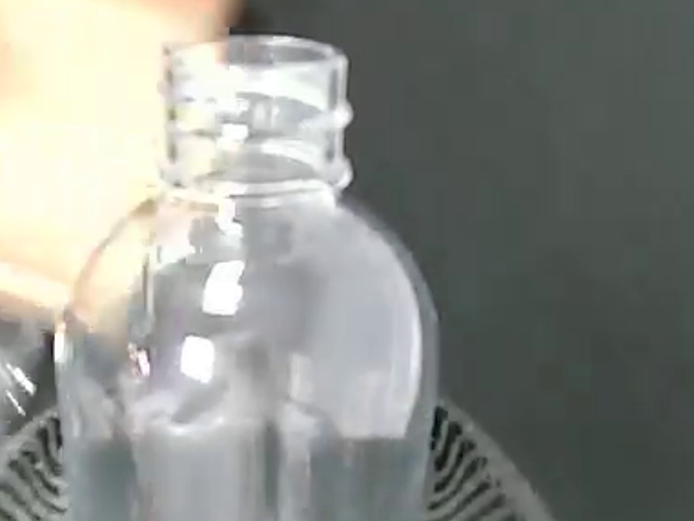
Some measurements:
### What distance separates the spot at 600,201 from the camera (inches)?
Roughly 13.6 inches.

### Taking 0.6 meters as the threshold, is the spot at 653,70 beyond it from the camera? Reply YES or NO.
NO

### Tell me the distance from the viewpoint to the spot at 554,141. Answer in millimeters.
Around 347 millimeters.

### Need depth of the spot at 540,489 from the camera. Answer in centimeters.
Close to 30.7 centimeters.

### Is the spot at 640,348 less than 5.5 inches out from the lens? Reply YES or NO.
NO

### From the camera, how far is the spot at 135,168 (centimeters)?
I'd estimate 29.8 centimeters.

